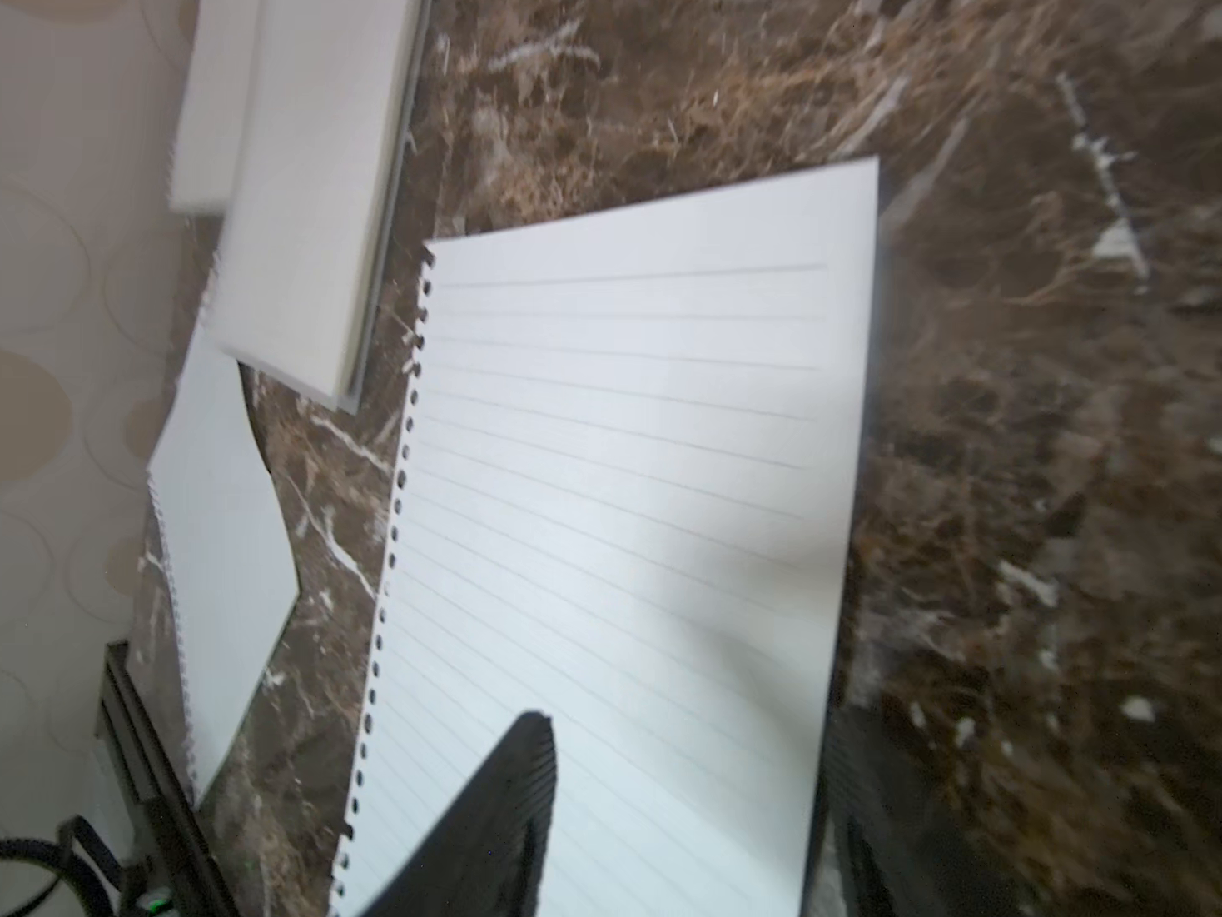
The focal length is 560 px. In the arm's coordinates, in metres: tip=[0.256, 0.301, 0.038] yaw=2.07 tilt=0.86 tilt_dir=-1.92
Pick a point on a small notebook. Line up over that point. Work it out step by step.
Small notebook: pixel (630, 431)
Where the gripper would land: (761, 702)
Error right in the image: about -0.036 m
Error up in the image: about 0.054 m
Image right, in the arm's axes = (cos(yaw), sin(yaw)) = (cos(2.07), sin(2.07)) = (-0.479, 0.878)
Image up, in the arm's axes = (-sin(yaw), cos(yaw)) = (-0.878, -0.479)
Move = error right * image right + error up * image up = -0.036 * (-0.479, 0.878) + 0.054 * (-0.878, -0.479) = (-0.030, -0.057) m
New position = tip + move = (0.256, 0.301) + (-0.030, -0.057) = (0.226, 0.244) m
Distance to move = sqrt((-0.030)^2 + (-0.057)^2) = 0.064 m
Lined up before the move (within 0.02 m)? 0.064 >= 0.02, so no
